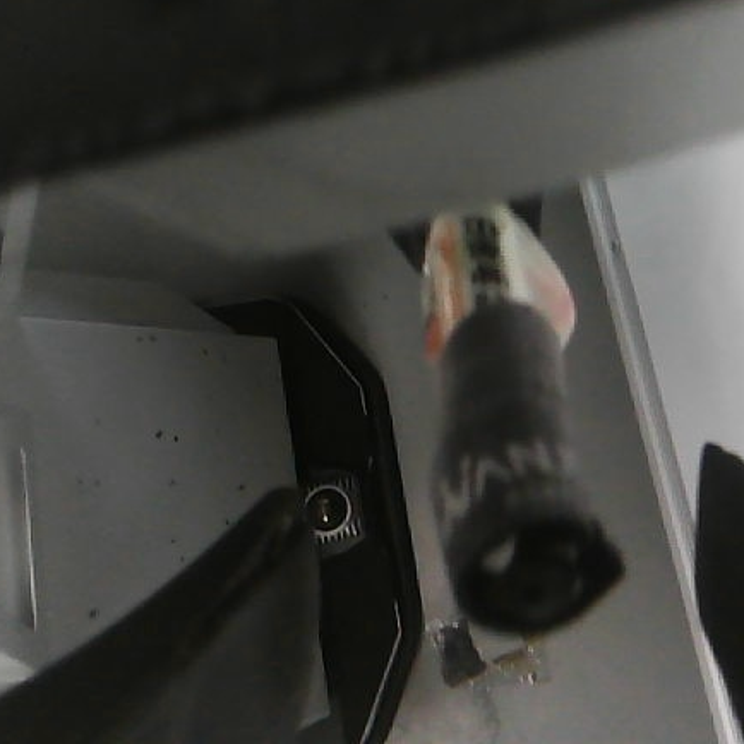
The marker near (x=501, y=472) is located 1.0 centimetres from the end effector's fingertips.
